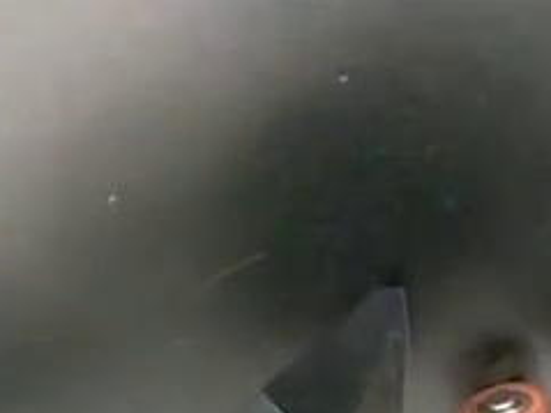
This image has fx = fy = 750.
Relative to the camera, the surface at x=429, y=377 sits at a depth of 4.3 inches.
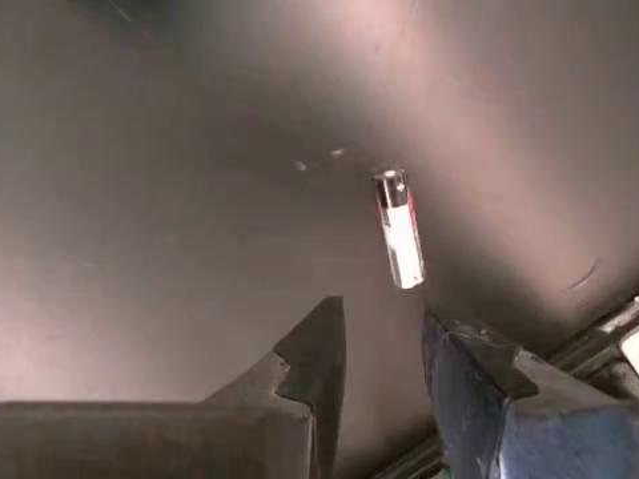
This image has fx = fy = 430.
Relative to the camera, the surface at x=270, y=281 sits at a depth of 7.9 inches.
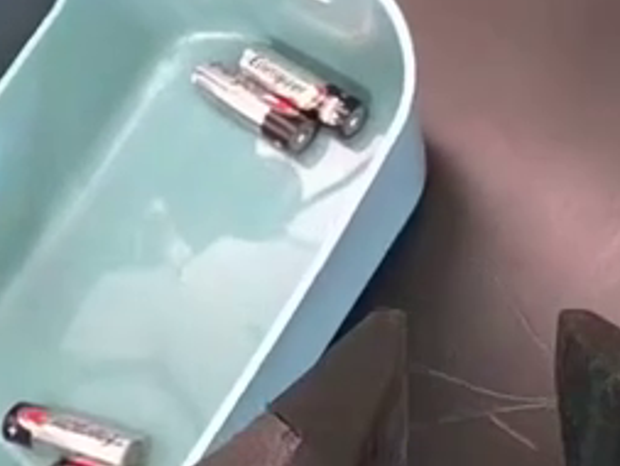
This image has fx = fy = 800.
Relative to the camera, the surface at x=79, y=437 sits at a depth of 10.9 inches.
